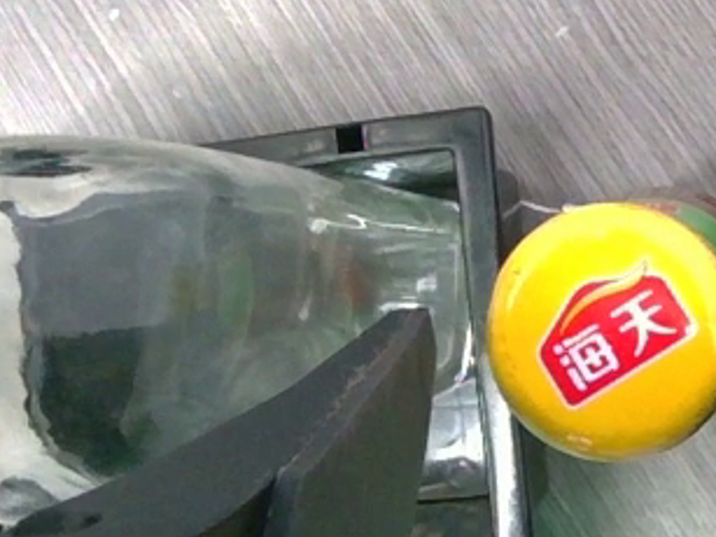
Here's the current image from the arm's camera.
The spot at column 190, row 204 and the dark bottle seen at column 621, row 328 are 6.1 cm apart.
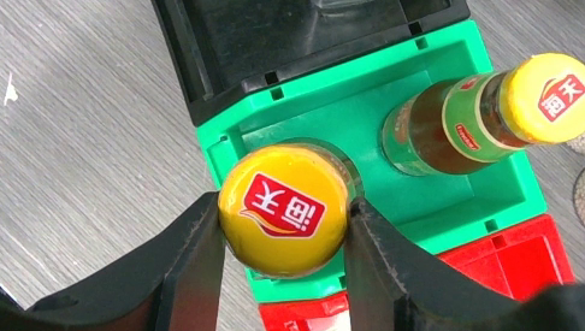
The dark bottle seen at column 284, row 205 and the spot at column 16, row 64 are 32.4 cm apart.
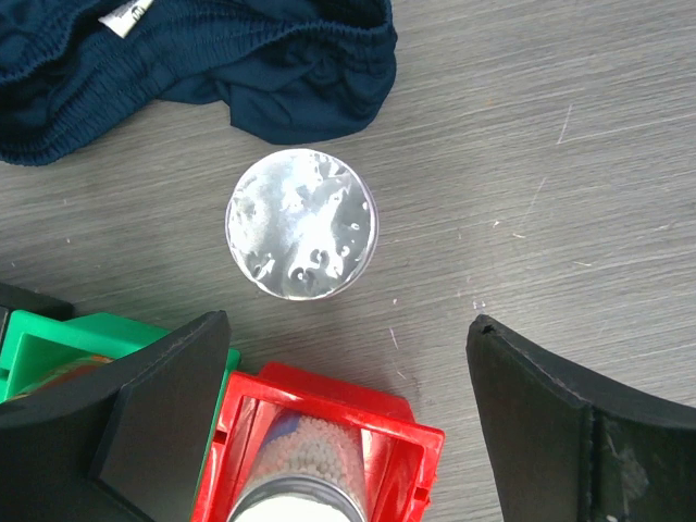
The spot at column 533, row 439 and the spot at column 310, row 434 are 15.7 cm apart.
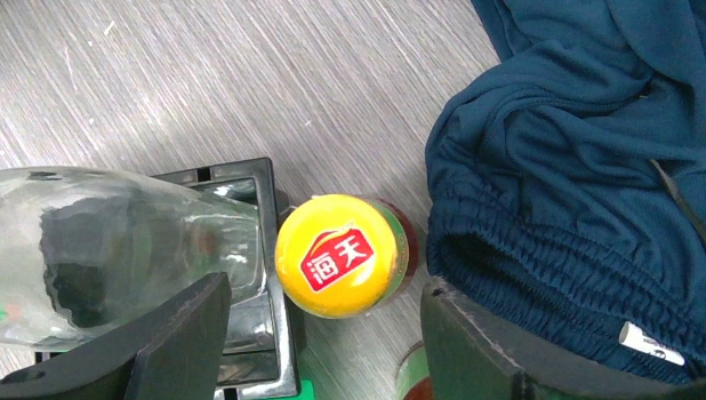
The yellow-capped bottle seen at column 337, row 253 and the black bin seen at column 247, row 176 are 13.1 cm apart.
